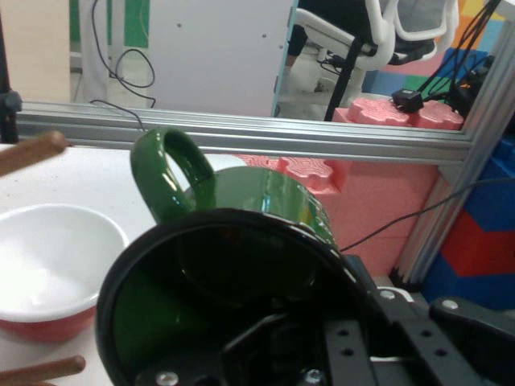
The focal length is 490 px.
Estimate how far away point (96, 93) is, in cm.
110.0
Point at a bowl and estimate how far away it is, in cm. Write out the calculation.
Position in the image: (59, 249)
Edge pixels: (63, 204), (63, 339)
Size in pixels = 339 - 204 = 135 px
Real size: about 13.8 cm
Depth = focal length * real size / size in pixels = 490 * 13.8 / 135 = 50.1 cm
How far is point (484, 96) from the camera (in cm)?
107.8
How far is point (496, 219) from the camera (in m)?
1.168
